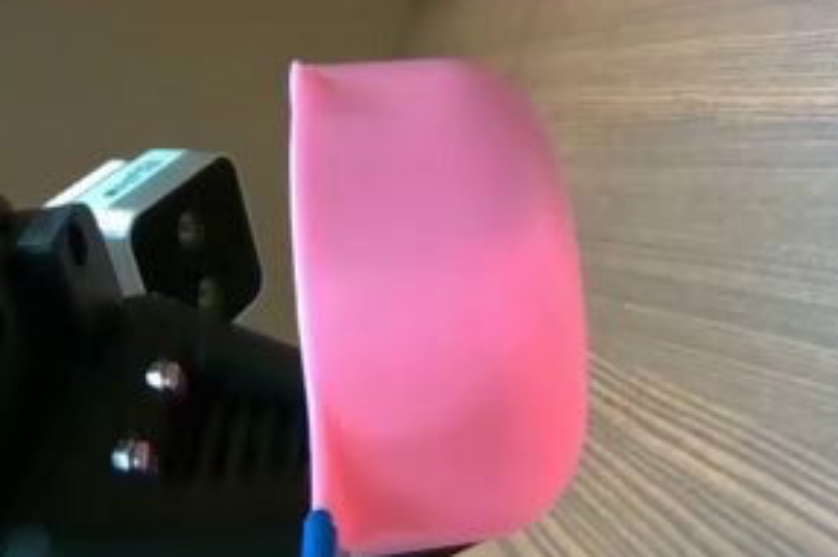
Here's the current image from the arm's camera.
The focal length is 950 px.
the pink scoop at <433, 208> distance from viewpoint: 11.0 centimetres
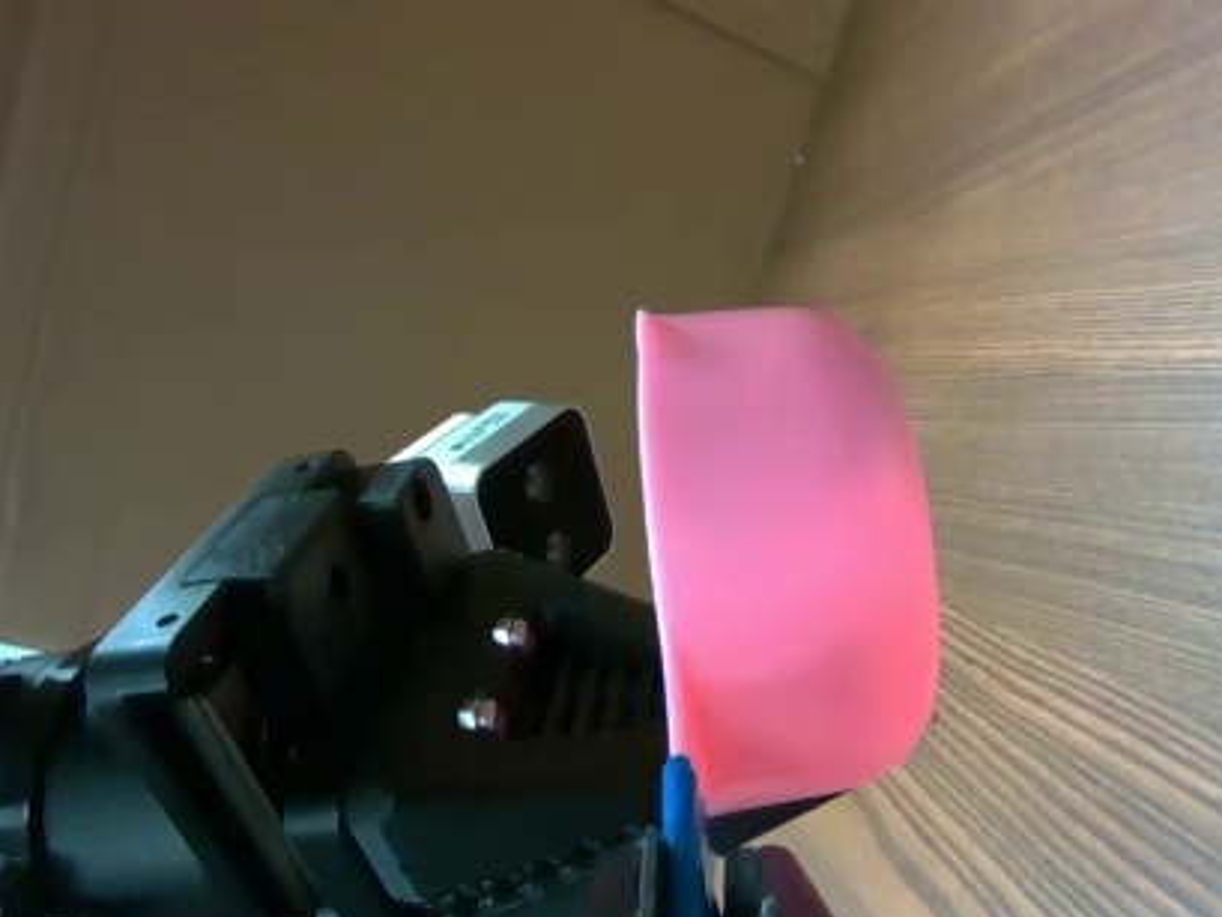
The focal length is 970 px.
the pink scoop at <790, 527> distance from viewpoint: 11.1 centimetres
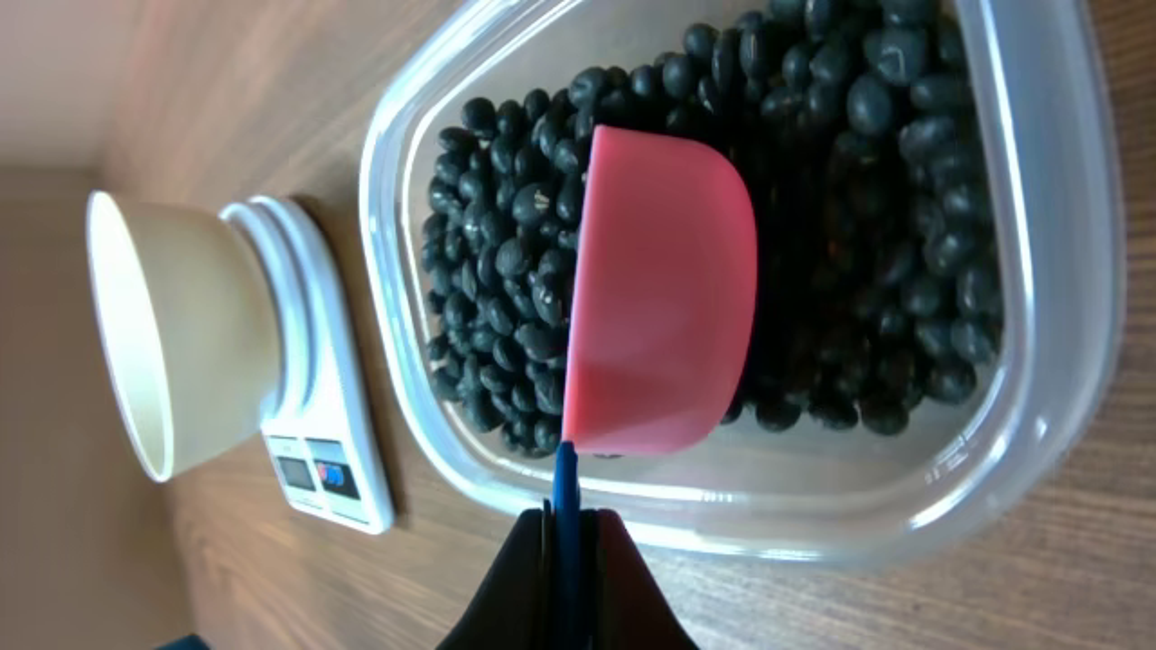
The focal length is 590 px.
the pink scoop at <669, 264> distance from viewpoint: 10.9 centimetres
